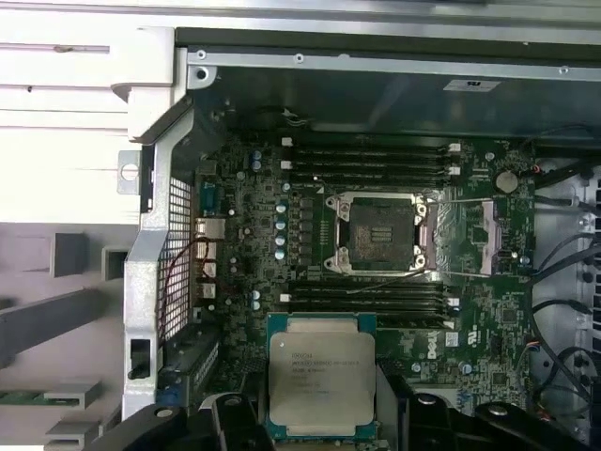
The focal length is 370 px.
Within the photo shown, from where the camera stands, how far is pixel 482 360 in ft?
1.122

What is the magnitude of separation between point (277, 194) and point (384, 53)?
172mm

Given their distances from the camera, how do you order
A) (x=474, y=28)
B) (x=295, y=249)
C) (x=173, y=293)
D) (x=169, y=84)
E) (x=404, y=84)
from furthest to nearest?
(x=474, y=28) > (x=295, y=249) > (x=173, y=293) > (x=404, y=84) > (x=169, y=84)

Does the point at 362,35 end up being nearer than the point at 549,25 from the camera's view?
Yes

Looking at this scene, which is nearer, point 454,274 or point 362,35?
point 362,35

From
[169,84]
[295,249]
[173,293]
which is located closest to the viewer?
[169,84]

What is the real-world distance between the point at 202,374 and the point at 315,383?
0.150m

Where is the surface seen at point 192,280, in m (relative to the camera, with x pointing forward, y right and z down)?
(0.308, -0.090, 0.042)

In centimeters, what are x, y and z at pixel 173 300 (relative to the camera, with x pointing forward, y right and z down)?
(26.1, -9.0, 4.9)

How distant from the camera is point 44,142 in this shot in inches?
13.82

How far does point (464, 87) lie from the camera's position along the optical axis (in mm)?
234

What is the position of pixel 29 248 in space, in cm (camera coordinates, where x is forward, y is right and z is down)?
(34.4, -25.4, 1.7)

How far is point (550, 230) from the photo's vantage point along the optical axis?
1.176 ft

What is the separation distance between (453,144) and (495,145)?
0.052 meters

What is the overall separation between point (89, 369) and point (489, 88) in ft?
1.324

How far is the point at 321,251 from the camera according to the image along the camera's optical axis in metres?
0.339

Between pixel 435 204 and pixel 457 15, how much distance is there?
0.193m

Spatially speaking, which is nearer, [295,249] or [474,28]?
[295,249]

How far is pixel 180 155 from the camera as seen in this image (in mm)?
239

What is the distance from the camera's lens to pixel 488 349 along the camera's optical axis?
0.342 meters

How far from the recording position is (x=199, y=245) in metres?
0.310

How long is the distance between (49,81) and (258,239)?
253 millimetres

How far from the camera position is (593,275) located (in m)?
0.352
